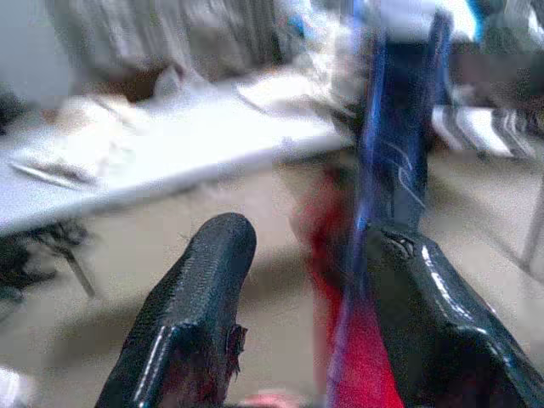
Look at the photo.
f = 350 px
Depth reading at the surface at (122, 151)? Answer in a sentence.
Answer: The camera is 82.2 cm from the surface at (122, 151).
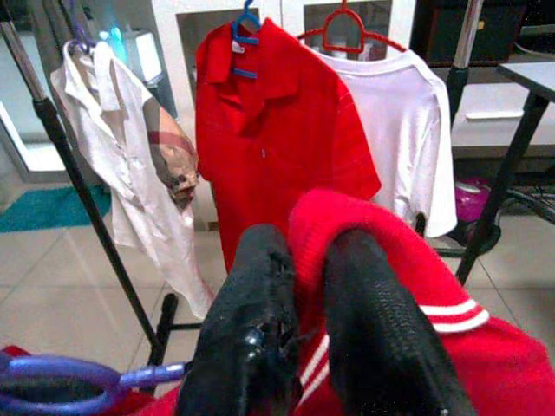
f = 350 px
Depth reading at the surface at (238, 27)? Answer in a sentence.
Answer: The camera is 54.7 cm from the surface at (238, 27).
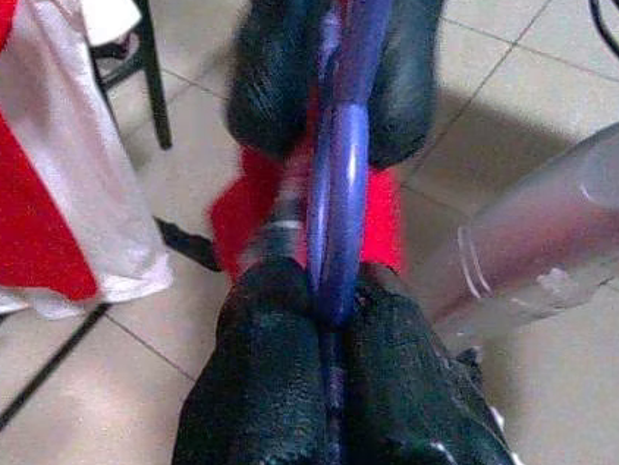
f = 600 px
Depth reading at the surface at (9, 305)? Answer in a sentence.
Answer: The camera is 91.8 cm from the surface at (9, 305).
